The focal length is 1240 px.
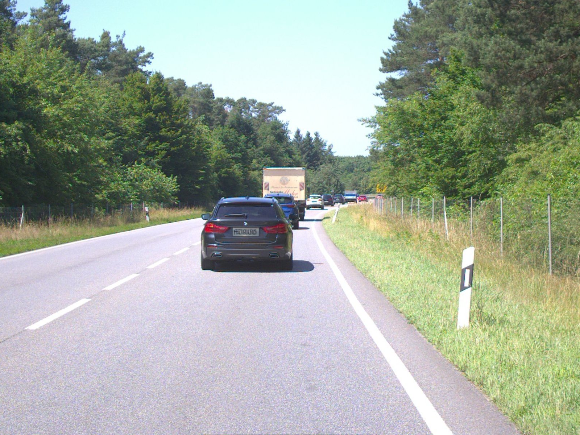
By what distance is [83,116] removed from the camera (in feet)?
208

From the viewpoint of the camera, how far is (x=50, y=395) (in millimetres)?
9459

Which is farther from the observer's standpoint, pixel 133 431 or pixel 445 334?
pixel 445 334

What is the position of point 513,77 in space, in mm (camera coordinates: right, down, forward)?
(7596, -4739, 42280)

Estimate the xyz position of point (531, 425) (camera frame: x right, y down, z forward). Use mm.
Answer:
(1567, 1344, 8083)

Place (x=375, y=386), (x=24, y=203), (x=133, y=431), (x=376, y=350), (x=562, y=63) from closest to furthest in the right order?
(x=133, y=431), (x=375, y=386), (x=376, y=350), (x=562, y=63), (x=24, y=203)

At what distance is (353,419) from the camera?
8.58 m

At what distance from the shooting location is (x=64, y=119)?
65.1 m

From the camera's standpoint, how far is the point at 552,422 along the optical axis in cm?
793

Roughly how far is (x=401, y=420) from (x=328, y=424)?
523mm

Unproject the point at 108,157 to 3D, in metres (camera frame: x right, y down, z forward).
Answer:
(-10.92, -3.61, 74.67)

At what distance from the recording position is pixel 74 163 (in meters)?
61.4

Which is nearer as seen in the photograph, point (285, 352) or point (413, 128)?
point (285, 352)

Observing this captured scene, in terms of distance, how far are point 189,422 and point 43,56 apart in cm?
6088

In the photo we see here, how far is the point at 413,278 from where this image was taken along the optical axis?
20.7 metres

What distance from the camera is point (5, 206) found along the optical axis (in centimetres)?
5104

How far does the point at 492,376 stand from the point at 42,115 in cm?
5052

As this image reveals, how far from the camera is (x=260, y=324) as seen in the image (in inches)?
579

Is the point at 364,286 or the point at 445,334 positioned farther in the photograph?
the point at 364,286

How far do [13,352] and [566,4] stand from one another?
36.0 metres

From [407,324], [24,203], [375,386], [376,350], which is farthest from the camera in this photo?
[24,203]

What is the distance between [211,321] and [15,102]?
43.9 metres

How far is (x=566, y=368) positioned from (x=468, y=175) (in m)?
52.5
